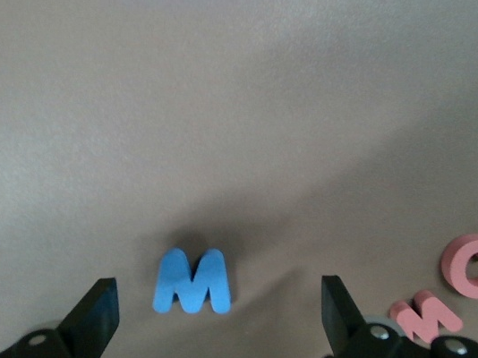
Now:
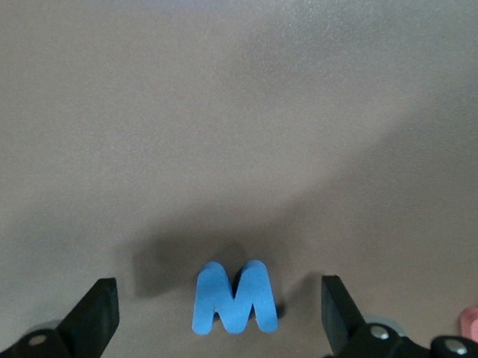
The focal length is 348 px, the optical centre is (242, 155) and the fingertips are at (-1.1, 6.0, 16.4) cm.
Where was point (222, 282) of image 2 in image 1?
[183, 267]
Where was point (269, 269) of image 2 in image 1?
[226, 258]
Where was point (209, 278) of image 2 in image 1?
[171, 263]
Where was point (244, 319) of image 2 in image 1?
[200, 300]
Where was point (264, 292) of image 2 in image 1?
[220, 277]
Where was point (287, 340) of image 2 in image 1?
[238, 322]
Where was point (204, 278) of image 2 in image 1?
[167, 262]
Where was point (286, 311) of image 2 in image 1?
[240, 296]
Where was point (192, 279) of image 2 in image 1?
[155, 263]
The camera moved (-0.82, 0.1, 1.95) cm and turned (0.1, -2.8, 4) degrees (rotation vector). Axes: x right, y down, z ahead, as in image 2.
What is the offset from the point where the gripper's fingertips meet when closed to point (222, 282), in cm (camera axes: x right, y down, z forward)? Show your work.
Same point in image 1: (183, 267)
Lens distortion: small
With the camera's turn undone = (183, 267) rotated by (-0.1, 2.8, -4) degrees = (208, 270)
Disparity in x = 208 - 222 = -14 px
Pixels from centre = 208 - 242 = -34 px
Depth = (focal length * move right - pixels from centre * move ahead) / disparity = (348 * (-0.82) - (-34) * 1.95) / (-14) = (-285.36 - (-66.3)) / (-14) = -219.06 / (-14) = 15.6 cm
Right of the camera = (x - centre x) * depth / focal length = (222 - 242) * 15.6 / 348 = -0.9 cm
Down from the camera = (y - centre y) * depth / focal length = (282 - 155) * 15.6 / 348 = 5.7 cm
Offset = (right, down, depth) - fingertips = (-0.9, 5.7, 15.6) - (-1.1, 6.0, 16.4) = (0.2, -0.3, -0.8) cm
Between the fingers? yes
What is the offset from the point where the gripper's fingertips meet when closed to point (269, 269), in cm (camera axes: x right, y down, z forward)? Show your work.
Same point in image 1: (226, 258)
Lens distortion: small
With the camera's turn undone = (226, 258) rotated by (-0.1, 2.8, -4) degrees = (250, 259)
Disparity in x = 250 - 269 = -19 px
Pixels from centre = 250 - 242 = 8 px
Depth = (focal length * move right - pixels from centre * move ahead) / disparity = (348 * (-0.82) - 8 * 1.95) / (-19) = (-285.36 - 15.6) / (-19) = -300.96 / (-19) = 15.8 cm
Right of the camera = (x - centre x) * depth / focal length = (269 - 242) * 15.8 / 348 = 1.2 cm
Down from the camera = (y - centre y) * depth / focal length = (269 - 155) * 15.8 / 348 = 5.2 cm
Offset = (right, down, depth) - fingertips = (1.2, 5.2, 15.8) - (-1.1, 6.0, 16.4) = (2.3, -0.8, -0.6) cm
Between the fingers? maybe
